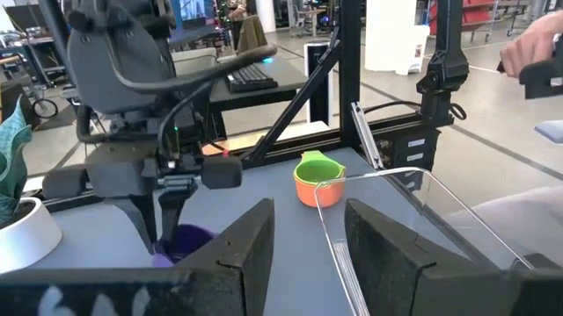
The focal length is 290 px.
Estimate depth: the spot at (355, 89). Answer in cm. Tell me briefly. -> Looks like 60.3 centimeters.
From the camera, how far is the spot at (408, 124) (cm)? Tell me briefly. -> Around 69.5 centimeters.
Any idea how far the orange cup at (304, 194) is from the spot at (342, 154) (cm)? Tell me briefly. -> It comes to 19.2 centimeters.
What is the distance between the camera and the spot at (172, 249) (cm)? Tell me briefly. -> The depth is 30.9 centimeters.
